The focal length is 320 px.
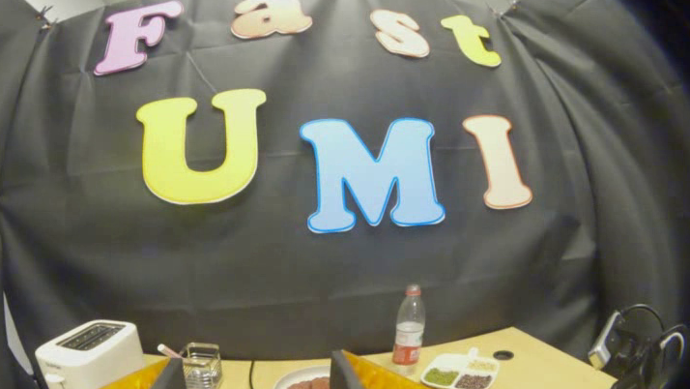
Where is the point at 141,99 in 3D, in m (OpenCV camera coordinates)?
(-0.555, -0.336, 0.710)

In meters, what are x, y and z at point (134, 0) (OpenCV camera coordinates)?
(-0.748, -0.969, 0.817)

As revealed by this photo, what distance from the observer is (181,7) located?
32.45 inches

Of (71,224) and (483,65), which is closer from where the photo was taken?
(71,224)

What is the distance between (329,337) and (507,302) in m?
0.556

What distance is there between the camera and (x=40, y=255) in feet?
1.737

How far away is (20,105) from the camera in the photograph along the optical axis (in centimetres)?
56.7

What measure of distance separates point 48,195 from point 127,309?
448 millimetres

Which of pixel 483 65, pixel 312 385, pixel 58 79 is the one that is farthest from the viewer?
pixel 483 65

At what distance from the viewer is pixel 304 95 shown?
0.817m

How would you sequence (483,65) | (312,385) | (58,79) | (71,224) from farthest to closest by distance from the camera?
1. (483,65)
2. (58,79)
3. (71,224)
4. (312,385)

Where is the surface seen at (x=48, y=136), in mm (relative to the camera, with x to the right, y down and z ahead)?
(-863, -240, 598)

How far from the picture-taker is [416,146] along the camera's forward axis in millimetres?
838

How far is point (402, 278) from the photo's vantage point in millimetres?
766

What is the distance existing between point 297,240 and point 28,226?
0.797 meters

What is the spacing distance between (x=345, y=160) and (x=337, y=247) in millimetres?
250

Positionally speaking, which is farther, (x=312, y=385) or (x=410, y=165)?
(x=410, y=165)

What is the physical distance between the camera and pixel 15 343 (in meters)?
0.419

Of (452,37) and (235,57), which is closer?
(235,57)

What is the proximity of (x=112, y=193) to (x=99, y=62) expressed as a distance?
1.827ft

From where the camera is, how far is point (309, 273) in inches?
28.65

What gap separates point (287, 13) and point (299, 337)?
3.730 feet

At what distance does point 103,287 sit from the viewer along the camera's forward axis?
58.6cm
